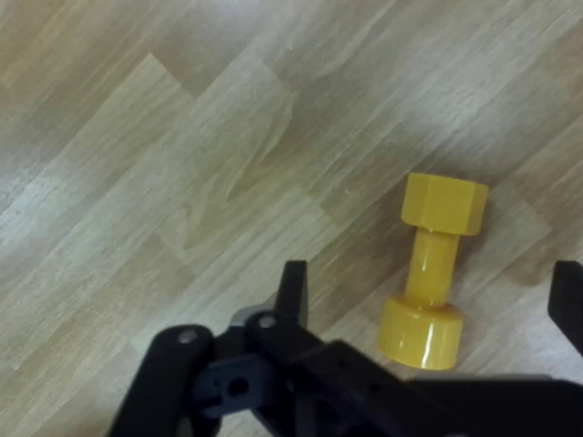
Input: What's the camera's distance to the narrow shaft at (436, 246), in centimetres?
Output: Around 16.0 centimetres.
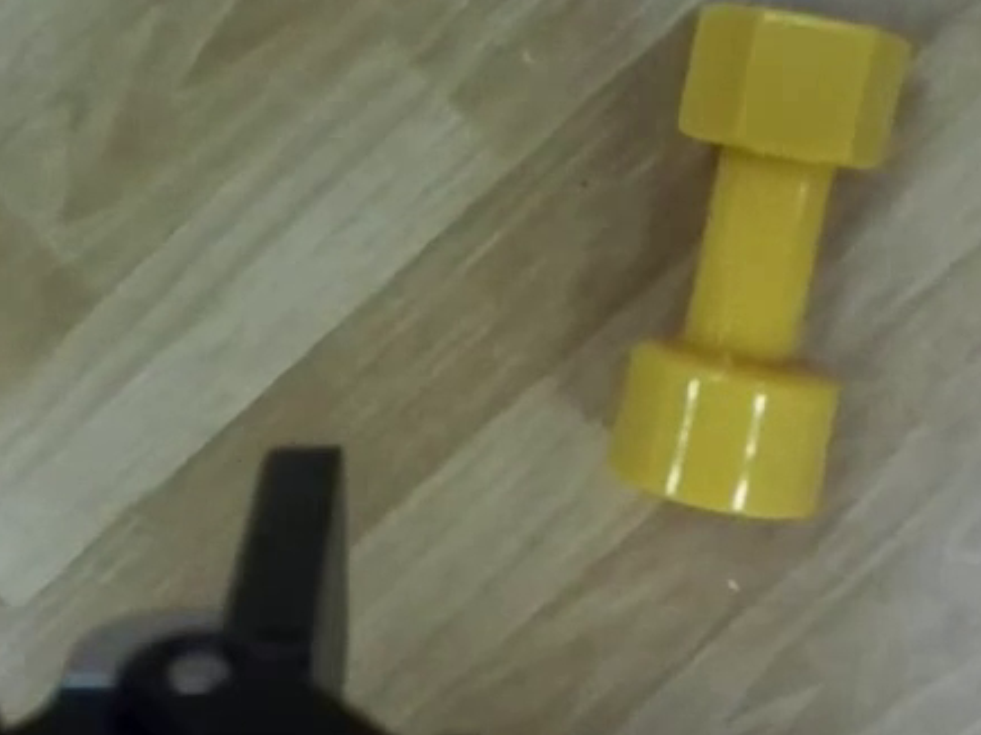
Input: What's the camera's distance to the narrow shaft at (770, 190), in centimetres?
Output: Around 22.4 centimetres.
